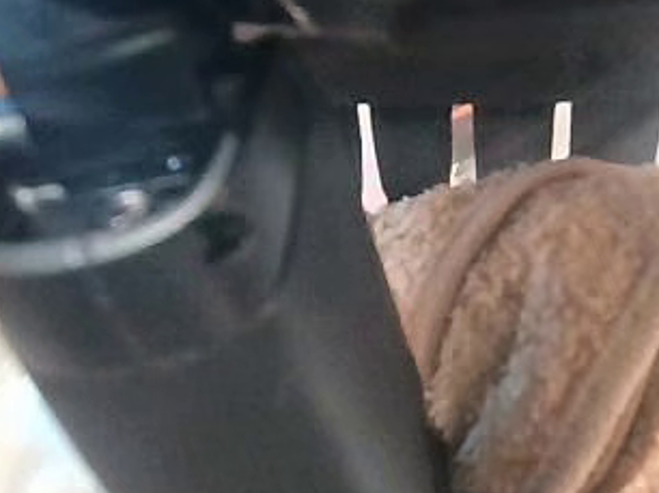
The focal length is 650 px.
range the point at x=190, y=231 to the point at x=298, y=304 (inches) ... 0.5
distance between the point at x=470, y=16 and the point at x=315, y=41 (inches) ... 0.5
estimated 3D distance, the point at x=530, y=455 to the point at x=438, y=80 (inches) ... 1.6
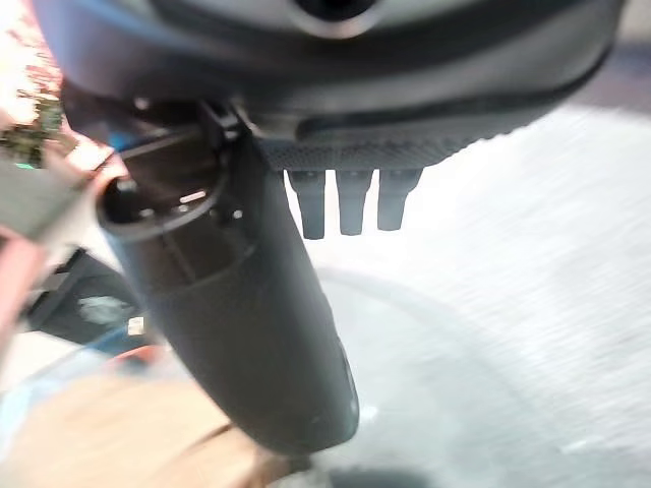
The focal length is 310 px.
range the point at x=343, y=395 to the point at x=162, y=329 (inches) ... 2.1
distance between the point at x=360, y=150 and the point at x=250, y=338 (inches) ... 1.8
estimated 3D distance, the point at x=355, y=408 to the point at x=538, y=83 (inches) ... 3.6
